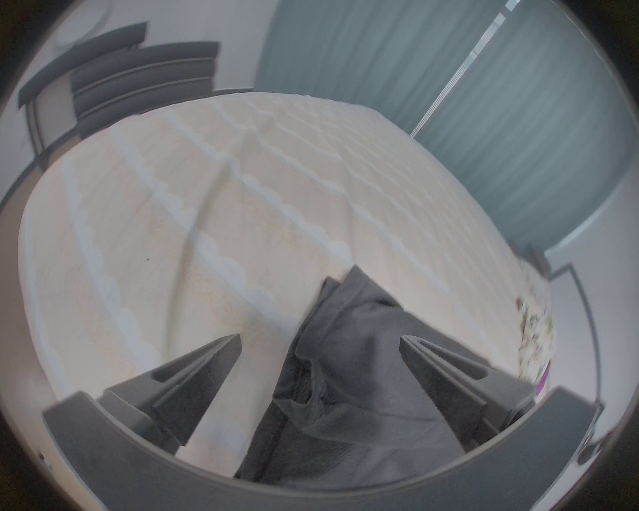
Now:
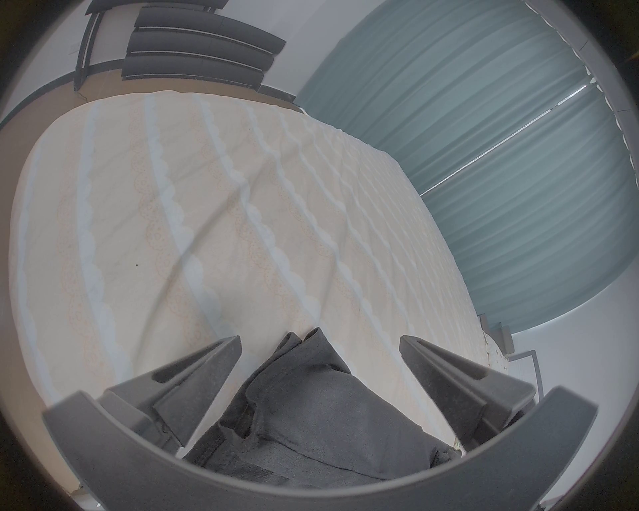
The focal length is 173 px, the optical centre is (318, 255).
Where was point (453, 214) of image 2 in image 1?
[450, 145]
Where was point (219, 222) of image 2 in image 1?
[219, 197]
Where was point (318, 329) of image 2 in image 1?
[355, 267]
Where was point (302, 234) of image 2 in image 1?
[306, 187]
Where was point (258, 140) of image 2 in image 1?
[232, 123]
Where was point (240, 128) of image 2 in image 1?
[210, 119]
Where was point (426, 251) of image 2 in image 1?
[436, 183]
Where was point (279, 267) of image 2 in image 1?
[294, 221]
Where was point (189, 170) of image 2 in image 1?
[174, 165]
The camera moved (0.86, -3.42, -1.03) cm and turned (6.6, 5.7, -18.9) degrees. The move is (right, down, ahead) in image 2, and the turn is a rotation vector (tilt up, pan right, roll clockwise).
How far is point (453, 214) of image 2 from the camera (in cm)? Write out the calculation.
In image 1: (450, 145)
Lens distortion: too large to triangulate
Depth ≈ 119.3 cm
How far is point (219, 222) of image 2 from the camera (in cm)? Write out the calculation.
In image 1: (219, 197)
Lens distortion: too large to triangulate
Depth ≈ 14.5 cm
